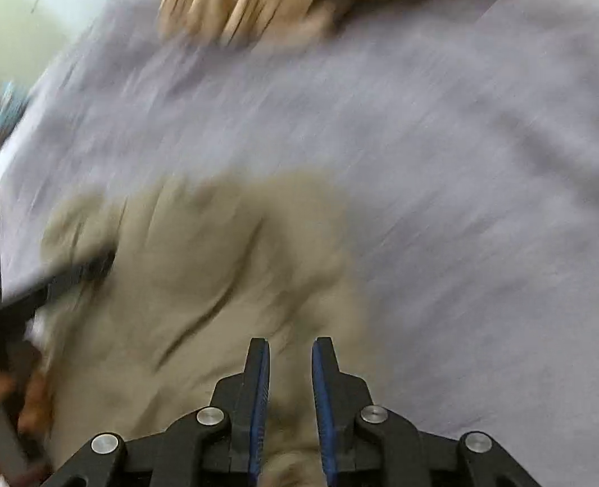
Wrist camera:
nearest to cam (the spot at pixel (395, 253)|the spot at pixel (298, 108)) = the spot at pixel (395, 253)
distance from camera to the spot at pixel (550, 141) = 261 millimeters
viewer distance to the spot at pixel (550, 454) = 167 millimeters
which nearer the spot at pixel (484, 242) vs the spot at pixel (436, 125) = the spot at pixel (484, 242)
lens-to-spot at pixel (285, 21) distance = 453 millimeters
